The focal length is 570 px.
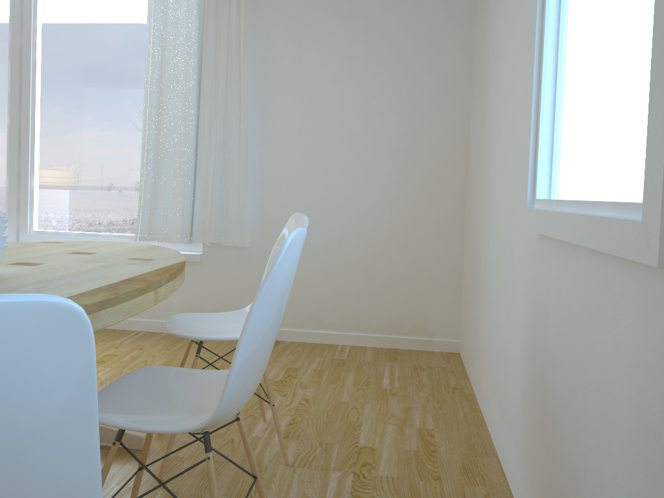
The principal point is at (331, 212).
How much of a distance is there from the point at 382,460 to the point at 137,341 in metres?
2.05

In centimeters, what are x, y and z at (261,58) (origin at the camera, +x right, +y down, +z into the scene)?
(-46, -100, 372)

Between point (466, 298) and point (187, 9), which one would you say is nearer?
point (466, 298)

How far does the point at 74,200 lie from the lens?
4.00m

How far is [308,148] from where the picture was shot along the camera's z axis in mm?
3706

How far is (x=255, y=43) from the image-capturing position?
372cm

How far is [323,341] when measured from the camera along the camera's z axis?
373cm

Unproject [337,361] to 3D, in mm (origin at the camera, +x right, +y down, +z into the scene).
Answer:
(32, 868, 3350)

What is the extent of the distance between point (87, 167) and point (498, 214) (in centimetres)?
289

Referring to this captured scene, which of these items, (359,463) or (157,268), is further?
(359,463)

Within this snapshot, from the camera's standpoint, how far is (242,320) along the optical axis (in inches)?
90.9

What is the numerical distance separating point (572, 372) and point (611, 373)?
248 millimetres

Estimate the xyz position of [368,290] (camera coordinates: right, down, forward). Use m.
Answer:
(0.24, 0.50, 3.69)

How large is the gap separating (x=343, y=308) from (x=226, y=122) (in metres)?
1.42

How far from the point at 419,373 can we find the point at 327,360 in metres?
0.55

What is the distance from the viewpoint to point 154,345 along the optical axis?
139 inches

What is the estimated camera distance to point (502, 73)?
247 centimetres

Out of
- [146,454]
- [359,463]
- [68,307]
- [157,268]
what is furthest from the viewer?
[359,463]

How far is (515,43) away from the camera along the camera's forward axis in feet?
7.23

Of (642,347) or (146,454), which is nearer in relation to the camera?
(642,347)

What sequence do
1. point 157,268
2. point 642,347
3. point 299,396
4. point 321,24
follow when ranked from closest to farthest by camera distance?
1. point 642,347
2. point 157,268
3. point 299,396
4. point 321,24

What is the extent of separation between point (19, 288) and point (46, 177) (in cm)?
293

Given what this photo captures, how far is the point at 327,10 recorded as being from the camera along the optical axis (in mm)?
3663
